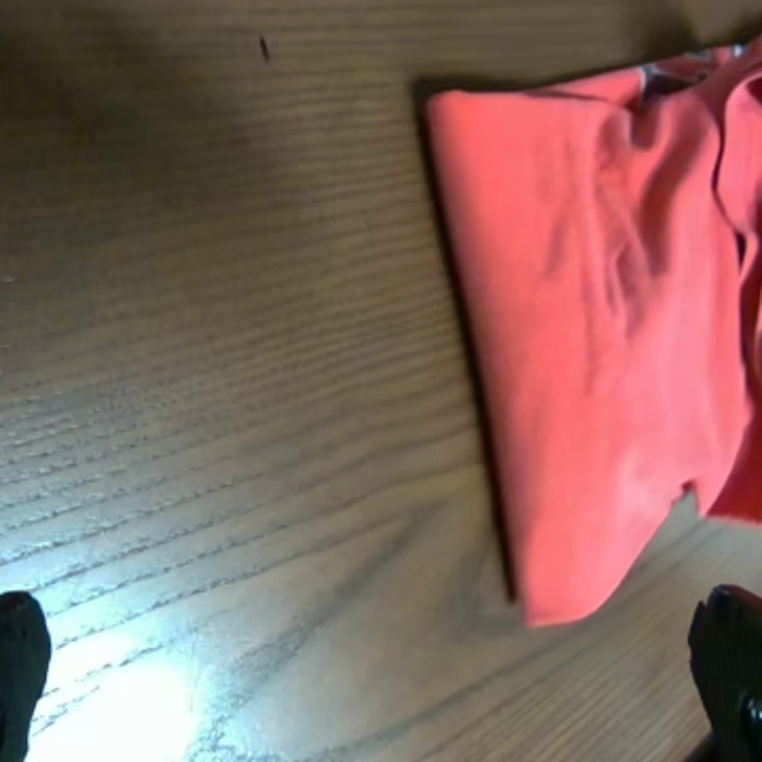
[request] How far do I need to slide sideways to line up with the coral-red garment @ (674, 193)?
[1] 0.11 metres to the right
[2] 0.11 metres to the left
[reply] 1
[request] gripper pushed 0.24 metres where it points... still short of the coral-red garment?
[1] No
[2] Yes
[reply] 1
